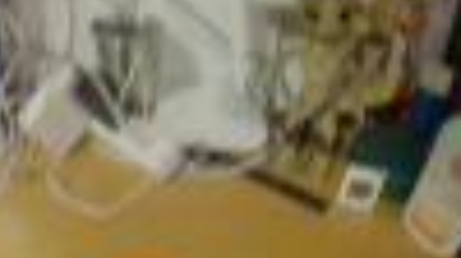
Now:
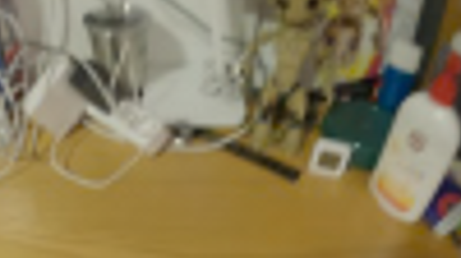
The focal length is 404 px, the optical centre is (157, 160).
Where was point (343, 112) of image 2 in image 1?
[371, 138]
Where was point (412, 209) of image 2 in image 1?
[449, 243]
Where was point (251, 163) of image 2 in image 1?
[273, 192]
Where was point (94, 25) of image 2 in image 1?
[103, 32]
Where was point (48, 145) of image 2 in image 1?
[46, 164]
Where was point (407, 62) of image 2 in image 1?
[439, 84]
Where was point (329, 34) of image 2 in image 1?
[357, 52]
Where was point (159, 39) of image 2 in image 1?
[172, 52]
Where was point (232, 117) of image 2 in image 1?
[253, 140]
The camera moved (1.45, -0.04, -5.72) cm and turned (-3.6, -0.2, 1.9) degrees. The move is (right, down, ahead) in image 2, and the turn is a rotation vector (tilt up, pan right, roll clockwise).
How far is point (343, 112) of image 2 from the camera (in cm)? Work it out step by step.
In image 1: (371, 138)
Lens distortion: too large to triangulate
Estimated depth ≈ 51.3 cm
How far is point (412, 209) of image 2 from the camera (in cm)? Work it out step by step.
In image 1: (449, 243)
Lens distortion: too large to triangulate
Estimated depth ≈ 39.0 cm
